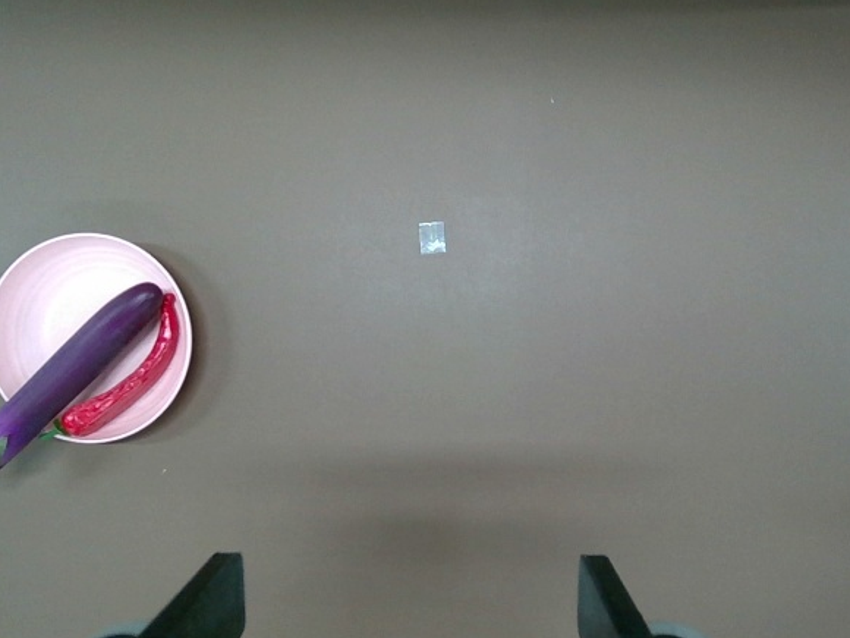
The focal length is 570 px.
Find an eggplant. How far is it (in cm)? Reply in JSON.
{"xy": [110, 330], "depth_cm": 51.9}
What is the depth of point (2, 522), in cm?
56.5
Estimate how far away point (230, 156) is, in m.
0.545
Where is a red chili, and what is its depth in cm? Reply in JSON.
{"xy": [84, 418], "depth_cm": 53.4}
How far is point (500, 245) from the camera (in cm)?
54.0
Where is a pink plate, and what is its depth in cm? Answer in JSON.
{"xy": [71, 273], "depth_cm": 54.6}
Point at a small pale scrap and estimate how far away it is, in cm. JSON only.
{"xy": [433, 236], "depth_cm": 54.1}
